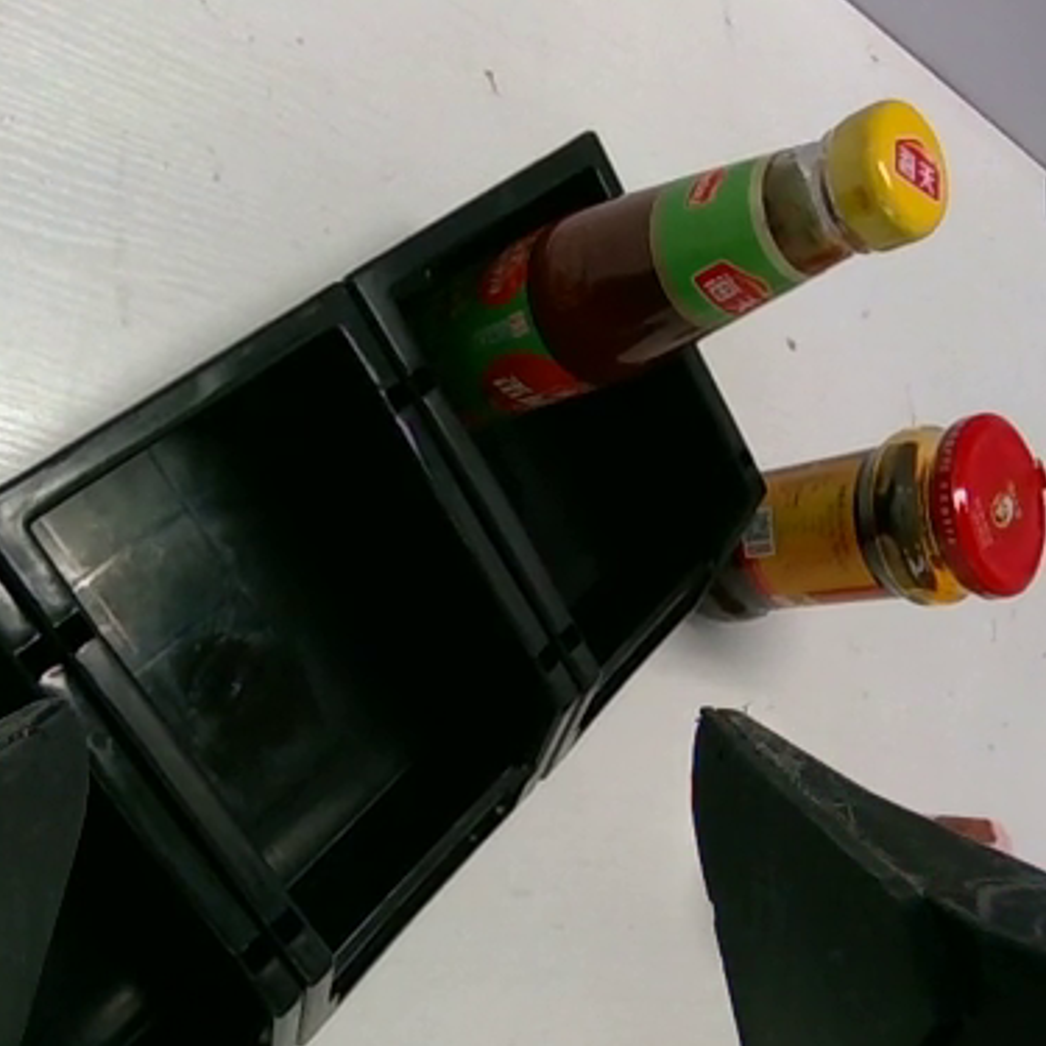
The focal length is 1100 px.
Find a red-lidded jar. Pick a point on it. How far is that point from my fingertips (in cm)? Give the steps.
Where the fingertips would meet: pixel (383, 728), depth ≈ 14.9 cm
Red-lidded jar: pixel (930, 517), depth ≈ 37.5 cm
Forward = object depth - fingertip depth = 37.5 - 14.9 = 22.6 cm
Right of the fingertips ≈ 18.0 cm
Down from the fingertips ≈ -4.7 cm
Total distance = √(forward² + right² + down²) = √(22.6² + 18.0² + (-4.7)²) = 29.3 cm
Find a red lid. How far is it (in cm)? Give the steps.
Location: (991, 483)
Edges: (990, 414), (990, 595)
Span in pixels = 595 - 414 = 181 px
True span ≈ 6.4 cm
Depth = focal length · true span / span in pixels = 1100 · 6.4 / 181 = 38.9 cm
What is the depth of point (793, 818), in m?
0.107
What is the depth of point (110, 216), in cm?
34.0
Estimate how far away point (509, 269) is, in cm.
33.2
